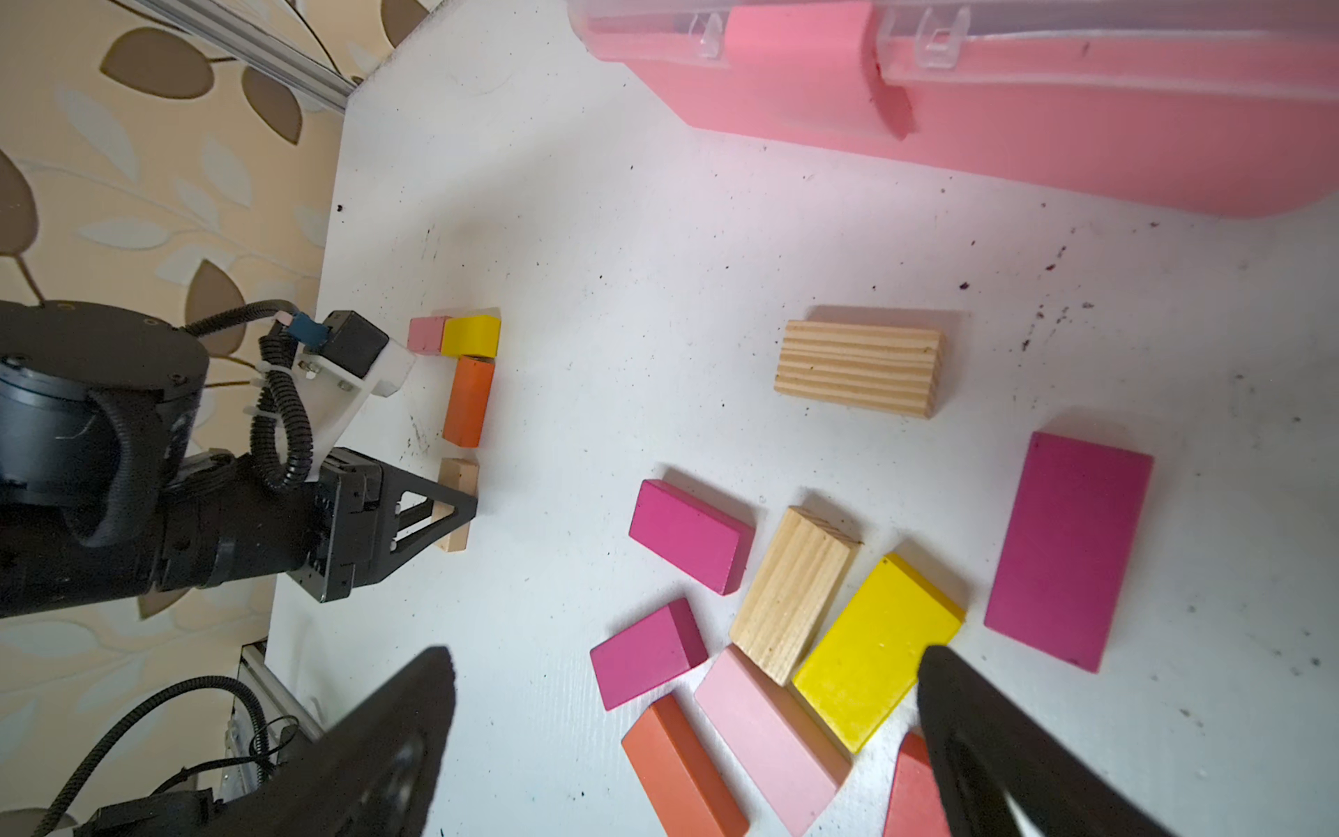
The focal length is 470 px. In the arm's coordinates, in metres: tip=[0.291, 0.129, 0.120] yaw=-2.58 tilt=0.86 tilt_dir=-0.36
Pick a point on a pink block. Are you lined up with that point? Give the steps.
Pink block: at (428, 335)
Where the gripper would land if lowered vertically: (836, 600)
Error right in the picture ≈ -0.322 m
Error up in the picture ≈ 0.161 m
Picture right, in the arm's axes = (cos(yaw), sin(yaw)) = (cos(-2.58), sin(-2.58)) = (-0.846, -0.533)
Picture up, in the arm's axes = (-sin(yaw), cos(yaw)) = (0.533, -0.846)
Move = error right × picture right + error up × picture up = -0.322 × (-0.846, -0.533) + 0.161 × (0.533, -0.846) = (0.358, 0.035) m
Target = tip + move = (0.291, 0.129) + (0.358, 0.035) = (0.649, 0.164) m
Length of the move = √(0.358² + 0.035²) = 0.360 m
Lined up (within 0.02 m)? 0.360 ≥ 0.02, so no
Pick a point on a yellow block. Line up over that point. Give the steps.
Yellow block: at (471, 335)
Where the gripper would land if lowered vertically: (836, 600)
Error right in the picture ≈ -0.260 m
Error up in the picture ≈ 0.150 m
Picture right, in the arm's axes = (cos(yaw), sin(yaw)) = (cos(-2.58), sin(-2.58)) = (-0.846, -0.533)
Picture up, in the arm's axes = (-sin(yaw), cos(yaw)) = (0.533, -0.846)
Move = error right × picture right + error up × picture up = -0.260 × (-0.846, -0.533) + 0.150 × (0.533, -0.846) = (0.300, 0.012) m
Target = tip + move = (0.291, 0.129) + (0.300, 0.012) = (0.591, 0.141) m
Length of the move = √(0.300² + 0.012²) = 0.300 m
Already lined up (within 0.02 m)? 0.300 ≥ 0.02, so no
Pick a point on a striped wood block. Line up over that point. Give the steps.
Striped wood block: at (858, 367)
Where the gripper would land if lowered vertically: (836, 600)
Error right in the picture ≈ 0.015 m
Error up in the picture ≈ 0.083 m
Picture right, in the arm's axes = (cos(yaw), sin(yaw)) = (cos(-2.58), sin(-2.58)) = (-0.846, -0.533)
Picture up, in the arm's axes = (-sin(yaw), cos(yaw)) = (0.533, -0.846)
Move = error right × picture right + error up × picture up = 0.015 × (-0.846, -0.533) + 0.083 × (0.533, -0.846) = (0.032, -0.078) m
Target = tip + move = (0.291, 0.129) + (0.032, -0.078) = (0.323, 0.051) m
Length of the move = √(0.032² + (-0.078)²) = 0.084 m
Already lined up (within 0.02 m)? 0.084 ≥ 0.02, so no
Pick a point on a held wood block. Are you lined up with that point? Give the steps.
Held wood block: at (455, 536)
Where the gripper would land if lowered vertically: (836, 600)
Error right in the picture ≈ -0.267 m
Error up in the picture ≈ 0.012 m
Picture right, in the arm's axes = (cos(yaw), sin(yaw)) = (cos(-2.58), sin(-2.58)) = (-0.846, -0.533)
Picture up, in the arm's axes = (-sin(yaw), cos(yaw)) = (0.533, -0.846)
Move = error right × picture right + error up × picture up = -0.267 × (-0.846, -0.533) + 0.012 × (0.533, -0.846) = (0.232, 0.132) m
Target = tip + move = (0.291, 0.129) + (0.232, 0.132) = (0.523, 0.261) m
Length of the move = √(0.232² + 0.132²) = 0.267 m
Lined up (within 0.02 m)? 0.267 ≥ 0.02, so no
